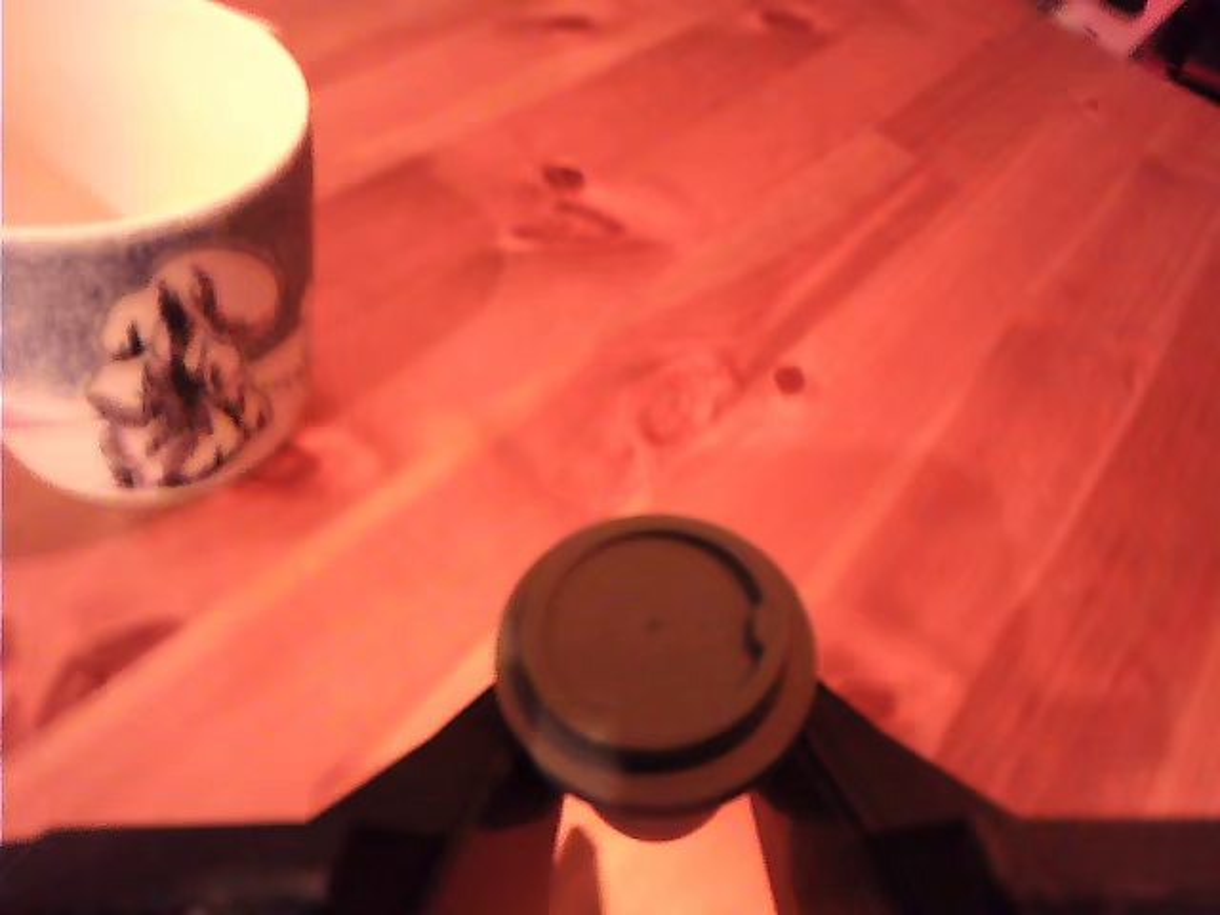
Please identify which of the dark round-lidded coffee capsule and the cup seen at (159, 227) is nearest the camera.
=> the dark round-lidded coffee capsule
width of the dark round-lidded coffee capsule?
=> 3.3 centimetres
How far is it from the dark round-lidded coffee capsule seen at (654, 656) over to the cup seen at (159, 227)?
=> 11.0 centimetres
